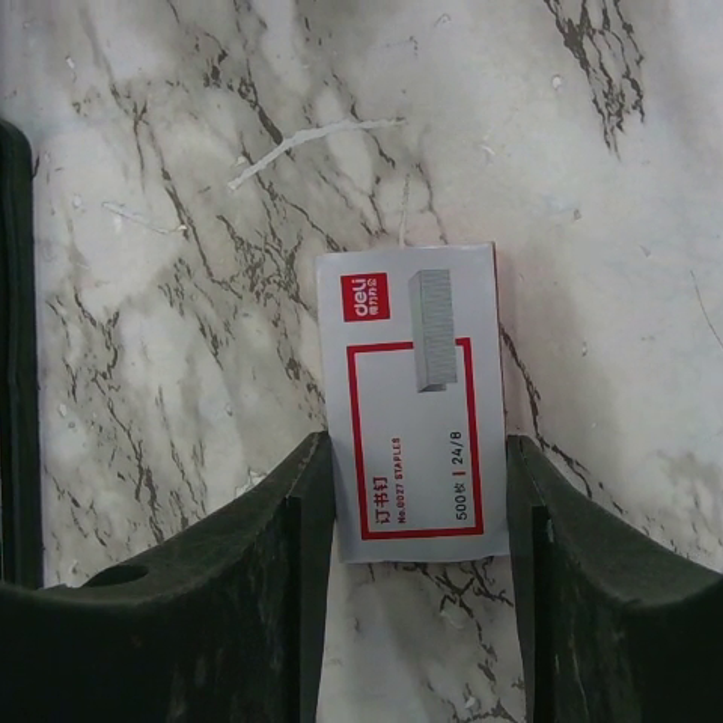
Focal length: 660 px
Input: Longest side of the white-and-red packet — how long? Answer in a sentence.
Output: The estimate for the length of the white-and-red packet is 6.8 centimeters.
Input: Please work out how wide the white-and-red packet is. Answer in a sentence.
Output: Side to side, the width of the white-and-red packet is about 3.8 centimeters.
